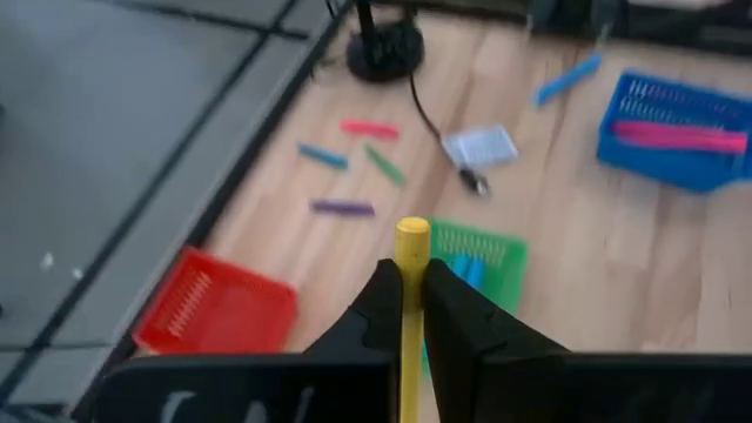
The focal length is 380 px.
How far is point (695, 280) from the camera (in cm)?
41.0
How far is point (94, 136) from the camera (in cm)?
186.9
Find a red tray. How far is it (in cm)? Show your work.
Pixel: (220, 311)
Opposite edges: (158, 294), (282, 344)
Span in the image = √((282 − 158)² + (344 − 294)²) = 134 px
True span ≈ 15.5 cm
Distance from the camera = focal length × true span / span in the image = 380 × 15.5 / 134 = 44.0 cm
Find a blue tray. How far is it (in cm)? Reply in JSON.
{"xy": [651, 99], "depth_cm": 47.9}
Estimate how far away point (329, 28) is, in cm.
65.4
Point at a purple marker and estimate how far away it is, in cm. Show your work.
Pixel: (343, 207)
Opposite edges: (310, 204), (373, 211)
Span in the image = √((373 − 310)² + (211 − 204)²) = 63 px
True span ≈ 8.7 cm
Distance from the camera = focal length × true span / span in the image = 380 × 8.7 / 63 = 52.5 cm
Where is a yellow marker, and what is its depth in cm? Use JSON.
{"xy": [414, 228], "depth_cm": 9.8}
